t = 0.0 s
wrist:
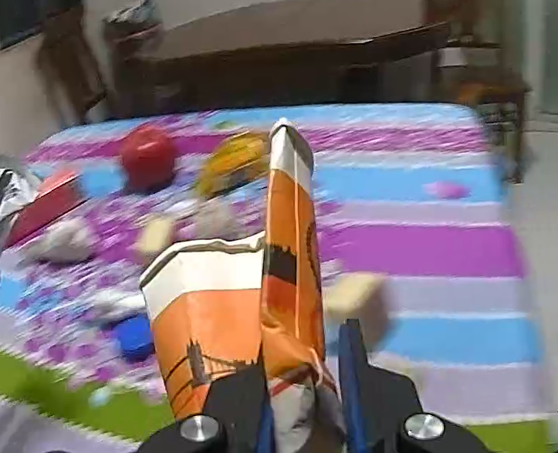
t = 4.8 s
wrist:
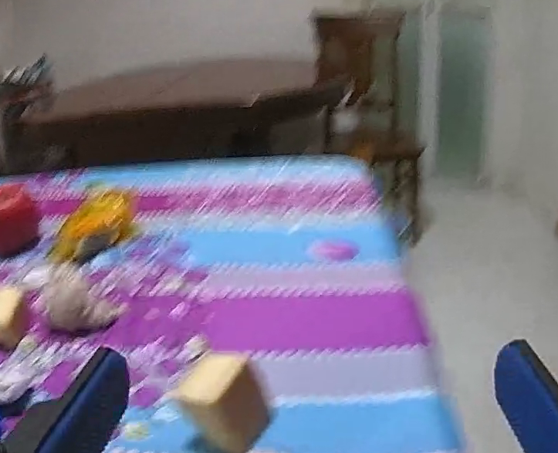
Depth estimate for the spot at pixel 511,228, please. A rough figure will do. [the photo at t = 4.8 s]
190 cm
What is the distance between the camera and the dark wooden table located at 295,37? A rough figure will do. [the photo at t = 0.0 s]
120 cm
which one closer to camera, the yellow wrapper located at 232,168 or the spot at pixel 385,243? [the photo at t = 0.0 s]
The spot at pixel 385,243
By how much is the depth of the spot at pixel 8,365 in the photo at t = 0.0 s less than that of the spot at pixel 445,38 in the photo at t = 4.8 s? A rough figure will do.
177 cm
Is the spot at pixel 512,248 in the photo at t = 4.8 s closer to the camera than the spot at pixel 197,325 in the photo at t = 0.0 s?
No
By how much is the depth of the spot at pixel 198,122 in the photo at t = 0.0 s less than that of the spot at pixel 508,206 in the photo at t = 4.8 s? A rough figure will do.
137 cm
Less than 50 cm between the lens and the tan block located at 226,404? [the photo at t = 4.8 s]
Yes
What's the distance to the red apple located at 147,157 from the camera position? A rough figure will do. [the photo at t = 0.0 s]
54 cm
